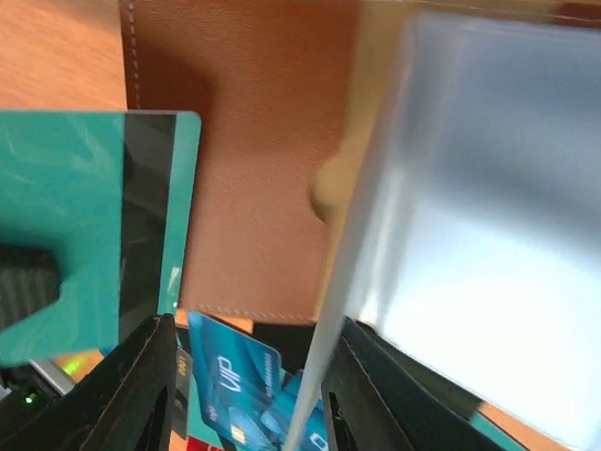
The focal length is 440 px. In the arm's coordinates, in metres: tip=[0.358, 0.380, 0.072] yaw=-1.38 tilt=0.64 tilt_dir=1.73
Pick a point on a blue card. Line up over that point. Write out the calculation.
Blue card: at (237, 368)
Spot straight below the gripper: (346, 240)
Offset right in the picture ≈ -0.052 m
Offset up in the picture ≈ -0.097 m
Picture right, in the arm's axes = (cos(yaw), sin(yaw)) = (cos(-1.38), sin(-1.38)) = (0.190, -0.982)
Picture up, in the arm's axes = (-sin(yaw), cos(yaw)) = (0.982, 0.190)
Move = offset right · picture right + offset up · picture up = -0.052 · (0.190, -0.982) + (-0.097) · (0.982, 0.190) = (-0.105, 0.033) m
Target = tip + move = (0.358, 0.380) + (-0.105, 0.033) = (0.253, 0.413) m
Distance to move = √((-0.105)² + 0.033²) = 0.110 m
Lined up already (within 0.02 m)? 0.110 ≥ 0.02, so no
